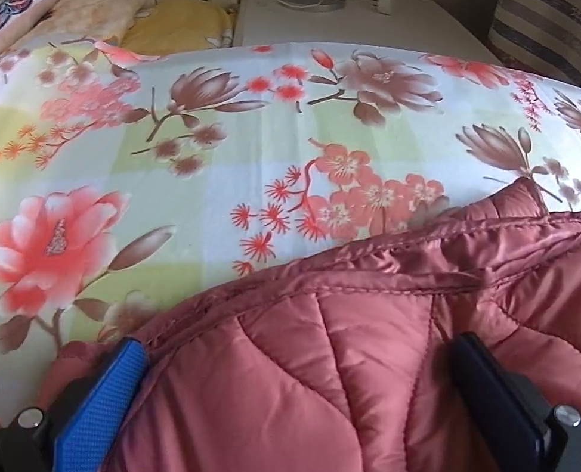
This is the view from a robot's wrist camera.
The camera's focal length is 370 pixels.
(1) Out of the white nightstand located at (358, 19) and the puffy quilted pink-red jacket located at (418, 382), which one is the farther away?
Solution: The white nightstand.
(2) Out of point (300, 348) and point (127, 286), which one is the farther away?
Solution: Point (127, 286).
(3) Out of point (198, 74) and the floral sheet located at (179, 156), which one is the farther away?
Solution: Point (198, 74).
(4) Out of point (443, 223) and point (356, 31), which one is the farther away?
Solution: Point (356, 31).
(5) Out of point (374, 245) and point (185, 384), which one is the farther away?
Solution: Point (374, 245).
